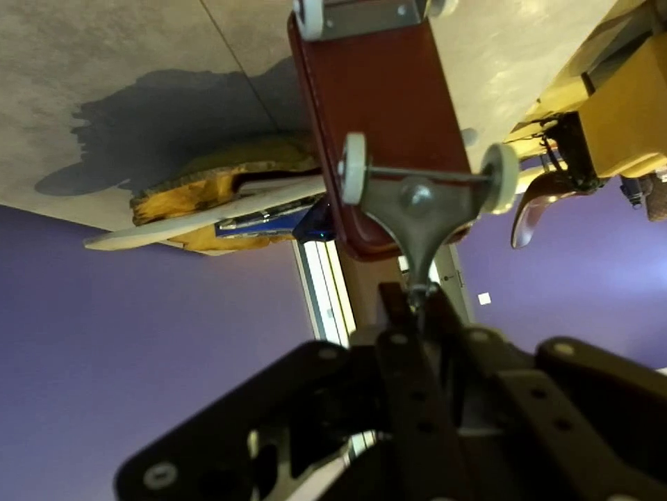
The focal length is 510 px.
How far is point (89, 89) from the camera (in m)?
0.258
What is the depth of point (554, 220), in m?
3.802
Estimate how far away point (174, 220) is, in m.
0.355
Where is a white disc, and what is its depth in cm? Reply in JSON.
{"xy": [497, 204], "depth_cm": 14.8}
